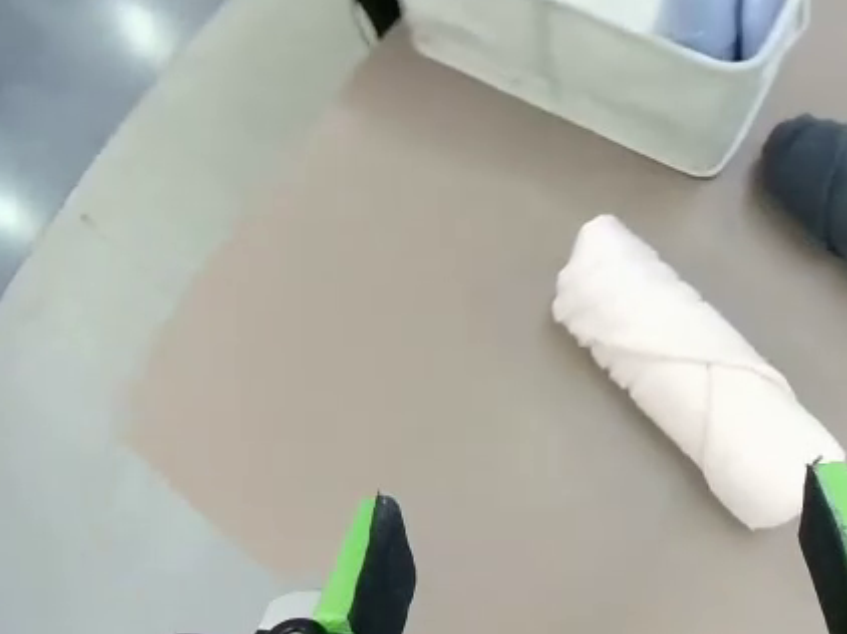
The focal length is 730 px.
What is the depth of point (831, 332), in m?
0.498
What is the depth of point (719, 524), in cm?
46.7
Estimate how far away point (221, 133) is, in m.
1.561
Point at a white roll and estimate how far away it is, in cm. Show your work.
Position in the image: (687, 368)
Endpoints: (645, 411), (736, 329)
Span in the image = sqrt((736 - 645)^2 + (411 - 329)^2) = 122 px
Actual span: about 7.6 cm
Distance from the camera = focal length * actual span / span in the image = 730 * 7.6 / 122 = 45.5 cm
